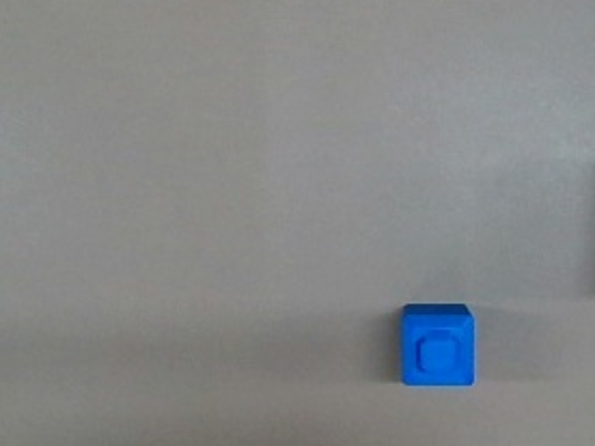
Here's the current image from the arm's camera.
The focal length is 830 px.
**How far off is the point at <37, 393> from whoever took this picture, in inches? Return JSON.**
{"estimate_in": 25.0}

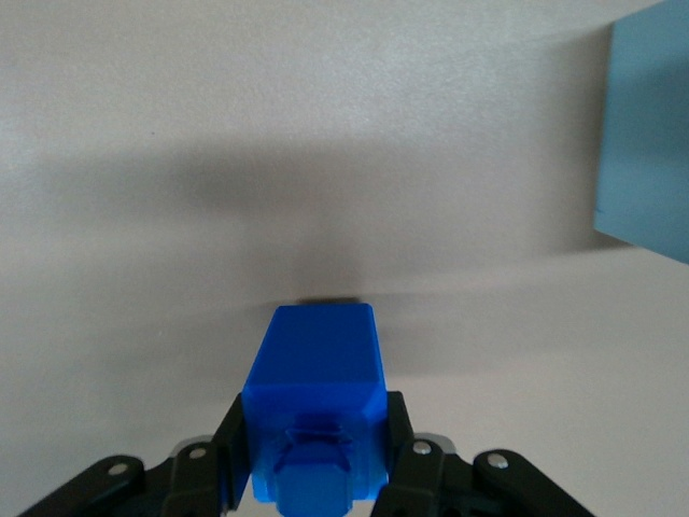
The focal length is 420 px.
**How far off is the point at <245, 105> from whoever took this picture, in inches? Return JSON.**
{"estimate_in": 7.1}

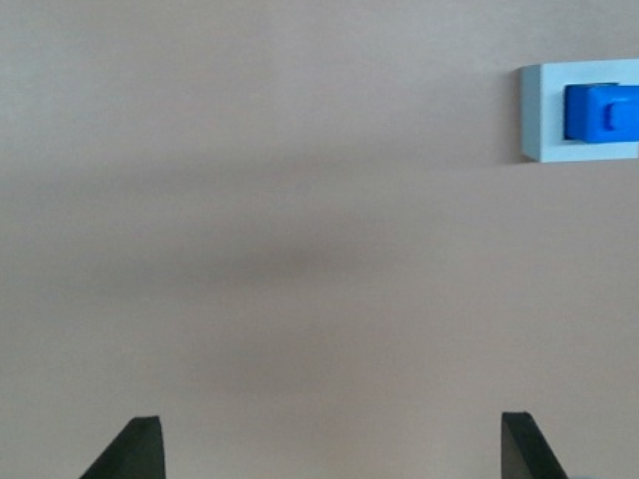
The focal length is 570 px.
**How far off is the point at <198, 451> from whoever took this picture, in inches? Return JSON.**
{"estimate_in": 28.6}

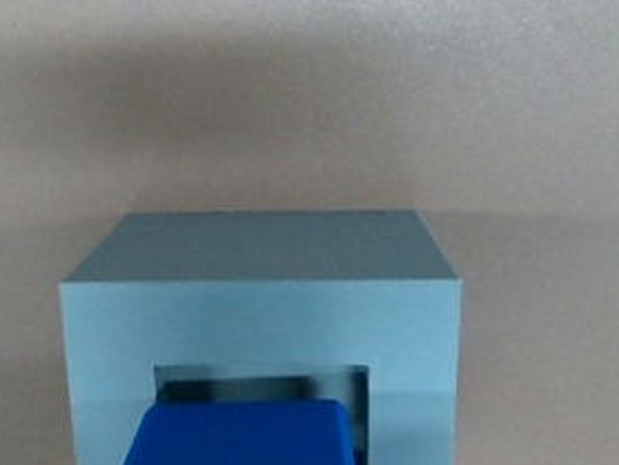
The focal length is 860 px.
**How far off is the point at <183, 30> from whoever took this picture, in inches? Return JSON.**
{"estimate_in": 10.1}

